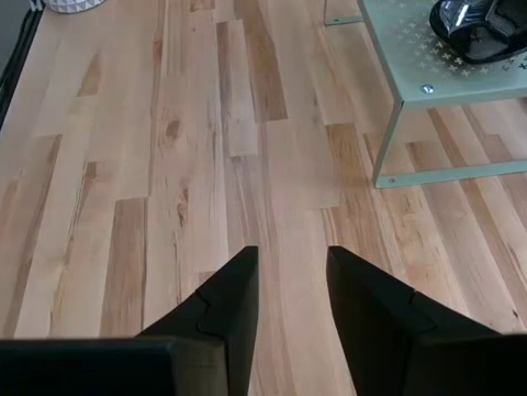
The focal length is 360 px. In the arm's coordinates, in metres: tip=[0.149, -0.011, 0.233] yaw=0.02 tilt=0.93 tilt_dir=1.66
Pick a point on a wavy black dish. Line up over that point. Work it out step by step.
Wavy black dish: at (492, 29)
Spot straight below the gripper: (303, 366)
Gap right in the image ≈ 0.167 m
Gap up in the image ≈ 0.228 m
Image right, in the arm's axes = (cos(yaw), sin(yaw)) = (cos(0.02), sin(0.02)) = (1.000, 0.020)
Image up, in the arm's axes = (-sin(yaw), cos(yaw)) = (-0.020, 1.000)
Move = gap right × image right + gap up × image up = 0.167 × (1.000, 0.020) + 0.228 × (-0.020, 1.000) = (0.162, 0.231) m
Target = tip + move = (0.149, -0.011) + (0.162, 0.231) = (0.311, 0.220) m
Length of the move = √(0.162² + 0.231²) = 0.282 m
Already lined up (within 0.02 m)? 0.282 ≥ 0.02, so no
